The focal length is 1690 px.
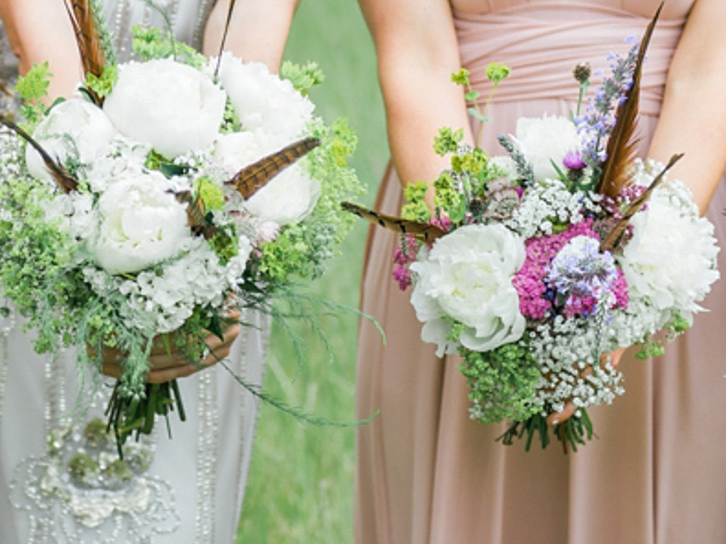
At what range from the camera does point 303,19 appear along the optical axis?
32.1 feet

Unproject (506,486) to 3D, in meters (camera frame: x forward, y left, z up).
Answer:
(3.64, -0.30, -0.45)

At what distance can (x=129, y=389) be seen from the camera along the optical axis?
8.98 ft

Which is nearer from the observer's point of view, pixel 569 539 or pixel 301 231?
pixel 301 231

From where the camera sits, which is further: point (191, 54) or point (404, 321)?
point (404, 321)

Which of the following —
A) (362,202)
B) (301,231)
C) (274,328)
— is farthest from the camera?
(274,328)

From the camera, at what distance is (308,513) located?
224 inches

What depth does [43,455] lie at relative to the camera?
11.4 ft

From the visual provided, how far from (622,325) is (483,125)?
72 centimetres

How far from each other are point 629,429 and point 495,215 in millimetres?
783

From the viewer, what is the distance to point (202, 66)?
114 inches

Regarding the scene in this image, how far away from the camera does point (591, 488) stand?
3597mm

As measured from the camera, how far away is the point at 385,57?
3534 mm

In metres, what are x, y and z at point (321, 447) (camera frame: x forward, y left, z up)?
(6.12, 0.15, -0.63)

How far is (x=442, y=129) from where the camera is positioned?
3.14 m

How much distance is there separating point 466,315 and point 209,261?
485 millimetres

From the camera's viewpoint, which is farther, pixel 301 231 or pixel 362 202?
pixel 362 202

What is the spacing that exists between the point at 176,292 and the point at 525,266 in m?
0.63

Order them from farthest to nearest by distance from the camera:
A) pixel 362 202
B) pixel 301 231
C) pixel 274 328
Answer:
pixel 274 328 → pixel 362 202 → pixel 301 231

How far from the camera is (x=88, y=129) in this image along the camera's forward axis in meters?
2.72

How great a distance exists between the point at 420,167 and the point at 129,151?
87 cm

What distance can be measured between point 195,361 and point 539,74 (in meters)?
1.07

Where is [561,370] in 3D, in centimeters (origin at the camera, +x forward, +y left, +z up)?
(306, -35, -18)
